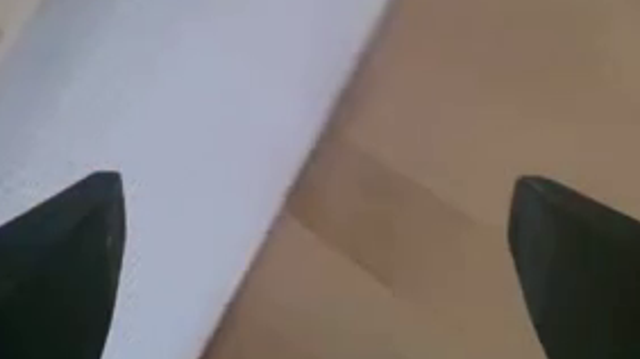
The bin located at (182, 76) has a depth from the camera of 24.1 cm.
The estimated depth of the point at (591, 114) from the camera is 34.0 cm.
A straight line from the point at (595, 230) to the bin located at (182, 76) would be 17.4 cm long.
